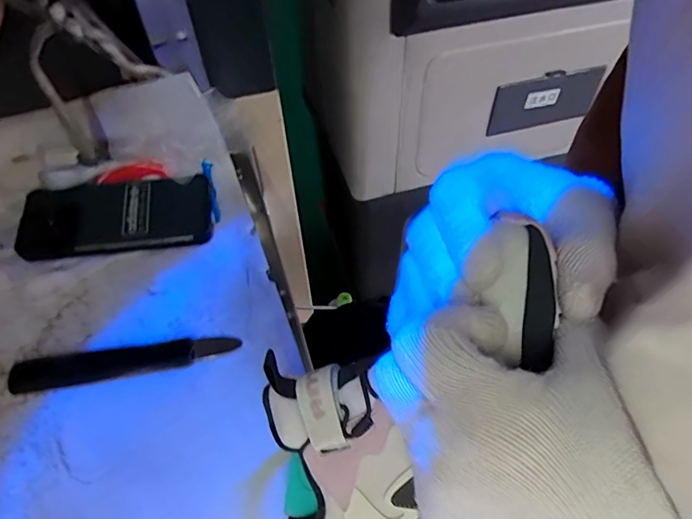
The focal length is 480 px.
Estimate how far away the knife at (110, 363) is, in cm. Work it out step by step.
Opposite edges: (7, 379), (242, 342)
Physical span parallel to the image plane ≈ 18.6 cm
Apparent span = √((242 − 7)² + (379 − 342)²) = 238 px
Depth = focal length × physical span ÷ apparent span = 480 × 18.6 ÷ 238 = 37.5 cm
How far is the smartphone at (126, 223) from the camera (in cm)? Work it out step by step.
Opposite edges: (17, 227), (212, 207)
Physical span parallel to the image plane ≈ 18.0 cm
Apparent span = √((212 − 17)² + (227 − 207)²) = 196 px
Depth = focal length × physical span ÷ apparent span = 480 × 18.0 ÷ 196 = 44.1 cm
